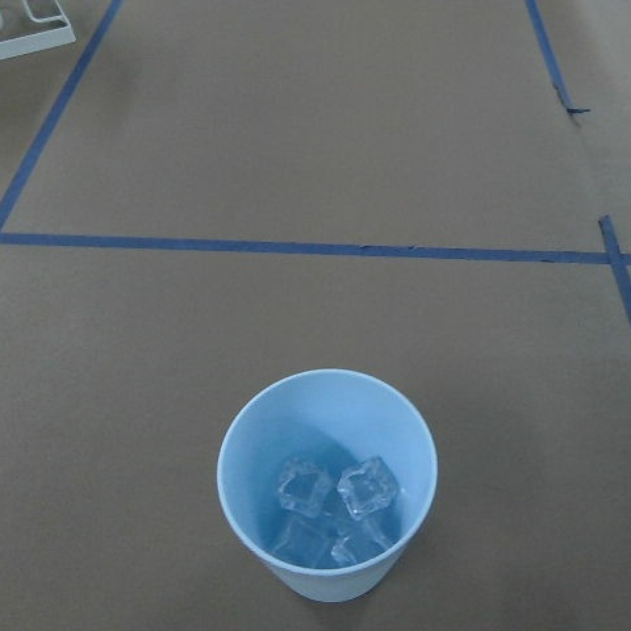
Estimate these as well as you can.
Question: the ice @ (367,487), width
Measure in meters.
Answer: Looks like 0.024 meters.

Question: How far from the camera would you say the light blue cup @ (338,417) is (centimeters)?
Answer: It's about 25.6 centimeters away.

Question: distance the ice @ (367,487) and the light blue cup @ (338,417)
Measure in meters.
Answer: About 0.033 meters.

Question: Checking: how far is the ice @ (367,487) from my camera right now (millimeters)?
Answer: Around 261 millimeters.

